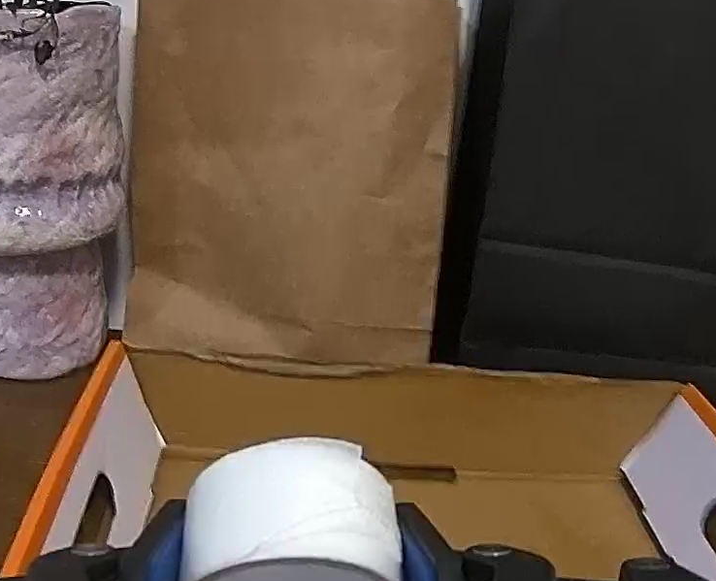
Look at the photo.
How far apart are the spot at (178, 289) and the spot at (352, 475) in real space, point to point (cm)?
38
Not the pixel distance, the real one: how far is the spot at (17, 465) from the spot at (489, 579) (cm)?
34
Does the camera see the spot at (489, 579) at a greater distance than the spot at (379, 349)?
no
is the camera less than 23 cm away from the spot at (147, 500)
no
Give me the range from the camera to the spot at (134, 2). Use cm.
46
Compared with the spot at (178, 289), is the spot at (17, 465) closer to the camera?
yes
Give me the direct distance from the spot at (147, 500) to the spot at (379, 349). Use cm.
19
